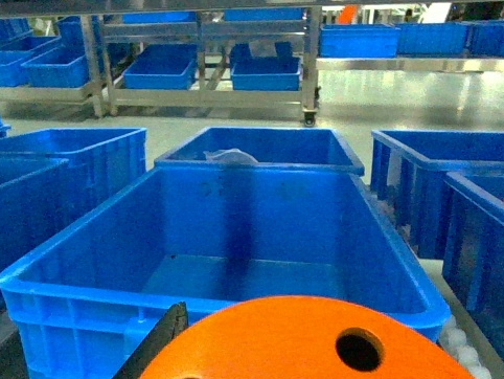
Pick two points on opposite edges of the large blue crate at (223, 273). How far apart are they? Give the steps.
Actual size ≈ 35.7 cm
Opposite edges: (19, 330), (391, 227)
Size in the image = √((391 - 19)² + (330 - 227)²) = 386 px
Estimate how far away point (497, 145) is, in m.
1.036
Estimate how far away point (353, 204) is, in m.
0.577
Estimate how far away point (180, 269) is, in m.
0.682
